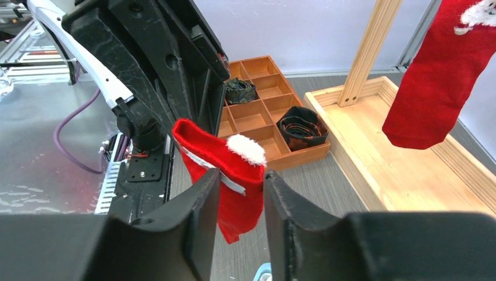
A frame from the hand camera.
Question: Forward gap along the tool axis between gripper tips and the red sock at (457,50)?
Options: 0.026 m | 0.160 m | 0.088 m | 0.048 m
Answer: 0.160 m

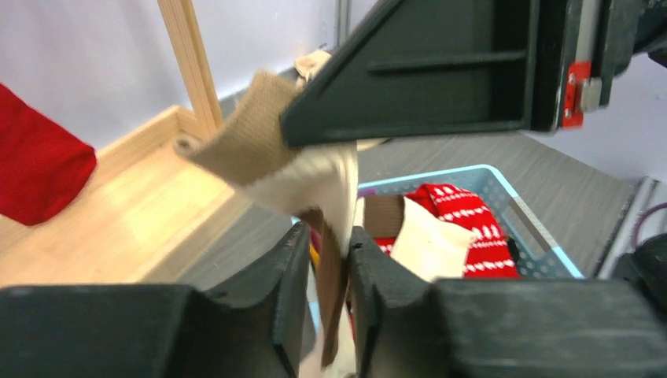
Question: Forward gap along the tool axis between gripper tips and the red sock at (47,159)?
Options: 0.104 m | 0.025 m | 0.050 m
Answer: 0.104 m

